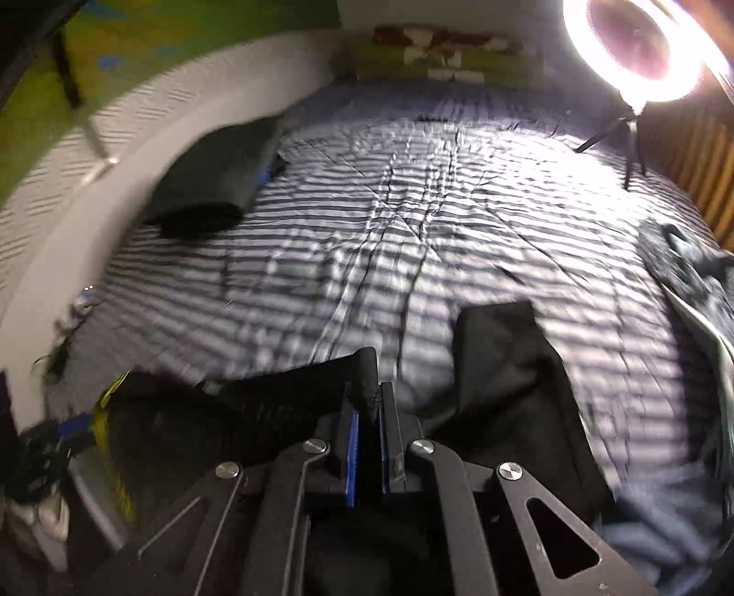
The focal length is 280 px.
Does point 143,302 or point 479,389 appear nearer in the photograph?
point 479,389

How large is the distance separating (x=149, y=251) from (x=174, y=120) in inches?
19.79

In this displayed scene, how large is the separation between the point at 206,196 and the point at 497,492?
0.458m

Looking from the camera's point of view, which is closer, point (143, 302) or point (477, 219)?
point (477, 219)

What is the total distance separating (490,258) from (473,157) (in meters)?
0.250

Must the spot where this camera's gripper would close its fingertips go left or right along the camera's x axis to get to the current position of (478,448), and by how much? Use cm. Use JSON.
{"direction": "right", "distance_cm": 7.0}

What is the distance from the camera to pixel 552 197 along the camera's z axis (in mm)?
321

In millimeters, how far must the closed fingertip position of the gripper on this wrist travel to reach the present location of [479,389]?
91

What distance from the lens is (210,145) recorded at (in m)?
0.408

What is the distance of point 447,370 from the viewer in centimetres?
22.8

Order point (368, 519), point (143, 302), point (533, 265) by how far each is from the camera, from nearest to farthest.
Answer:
1. point (368, 519)
2. point (533, 265)
3. point (143, 302)

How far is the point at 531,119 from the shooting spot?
51.2 centimetres

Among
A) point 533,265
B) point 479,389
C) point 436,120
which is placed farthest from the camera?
point 436,120

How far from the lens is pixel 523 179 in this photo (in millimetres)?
349

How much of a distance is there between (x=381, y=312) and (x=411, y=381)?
7.5cm

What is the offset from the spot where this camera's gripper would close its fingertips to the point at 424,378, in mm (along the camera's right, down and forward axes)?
(46, 14, 99)

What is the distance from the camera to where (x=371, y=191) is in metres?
0.387

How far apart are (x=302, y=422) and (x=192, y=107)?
3.407ft

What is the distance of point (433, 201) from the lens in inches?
13.75

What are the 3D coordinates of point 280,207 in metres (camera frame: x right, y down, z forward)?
(-0.139, -0.176, 0.414)

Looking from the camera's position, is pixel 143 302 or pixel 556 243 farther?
pixel 143 302

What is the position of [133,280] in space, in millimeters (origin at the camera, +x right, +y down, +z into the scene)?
(-475, -75, 427)

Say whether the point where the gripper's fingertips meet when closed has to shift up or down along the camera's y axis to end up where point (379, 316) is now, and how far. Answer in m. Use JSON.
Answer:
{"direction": "up", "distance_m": 0.037}

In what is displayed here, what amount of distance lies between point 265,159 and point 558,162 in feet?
1.710

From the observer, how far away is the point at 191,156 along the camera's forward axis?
401 mm

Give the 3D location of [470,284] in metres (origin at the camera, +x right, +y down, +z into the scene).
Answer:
(0.103, -0.033, 0.269)

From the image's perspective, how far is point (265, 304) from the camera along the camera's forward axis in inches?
12.07
